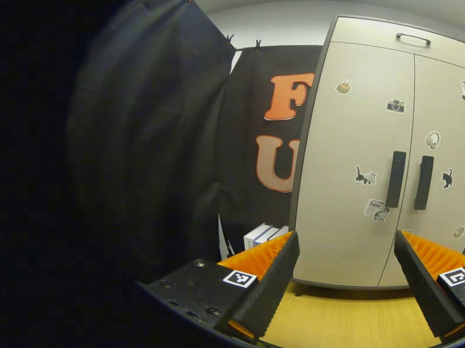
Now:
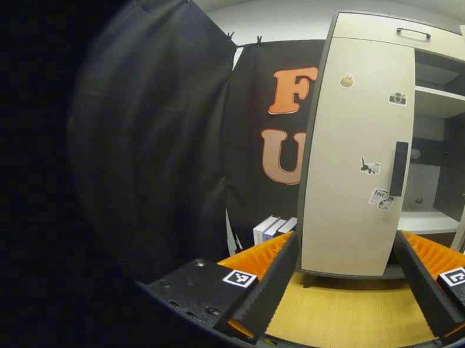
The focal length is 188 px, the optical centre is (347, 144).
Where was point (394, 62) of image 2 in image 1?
[393, 68]
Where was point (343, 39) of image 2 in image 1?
[341, 44]
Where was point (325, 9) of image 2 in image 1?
[324, 14]
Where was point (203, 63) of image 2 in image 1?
[200, 65]
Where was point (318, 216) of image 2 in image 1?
[312, 225]
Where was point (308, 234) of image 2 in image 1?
[303, 242]
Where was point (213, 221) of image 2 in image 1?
[205, 226]
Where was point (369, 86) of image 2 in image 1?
[367, 93]
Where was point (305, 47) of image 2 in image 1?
[303, 53]
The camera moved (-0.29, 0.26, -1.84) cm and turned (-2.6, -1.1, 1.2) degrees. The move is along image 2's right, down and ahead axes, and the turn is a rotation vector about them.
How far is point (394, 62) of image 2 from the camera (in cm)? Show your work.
Same point in image 1: (393, 68)
Lens distortion: too large to triangulate
Depth: about 49.3 cm
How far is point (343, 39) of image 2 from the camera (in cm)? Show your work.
Same point in image 1: (341, 44)
Lens distortion: too large to triangulate
Depth: about 50.1 cm
